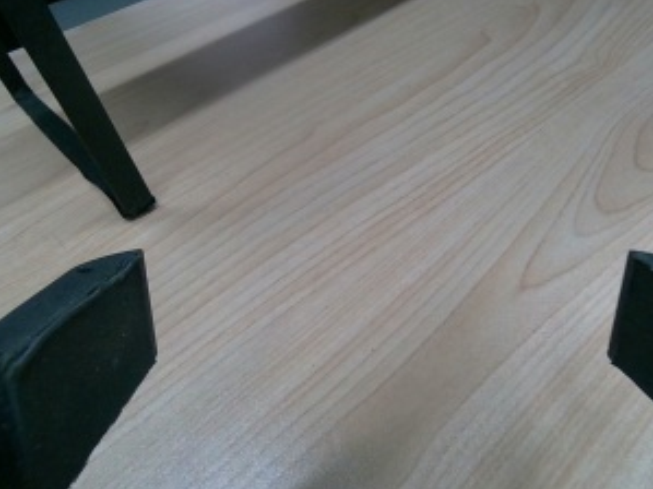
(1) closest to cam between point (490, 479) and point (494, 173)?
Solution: Point (490, 479), it seems.
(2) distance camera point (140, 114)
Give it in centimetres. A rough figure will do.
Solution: I'd say 29 cm.
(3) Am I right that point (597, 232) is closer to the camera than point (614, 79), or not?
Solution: yes
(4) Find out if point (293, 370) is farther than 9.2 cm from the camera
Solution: yes
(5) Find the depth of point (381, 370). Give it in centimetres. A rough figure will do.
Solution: Its depth is about 14 cm.
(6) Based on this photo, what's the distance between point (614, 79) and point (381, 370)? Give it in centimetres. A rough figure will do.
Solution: Around 20 cm, point to point.
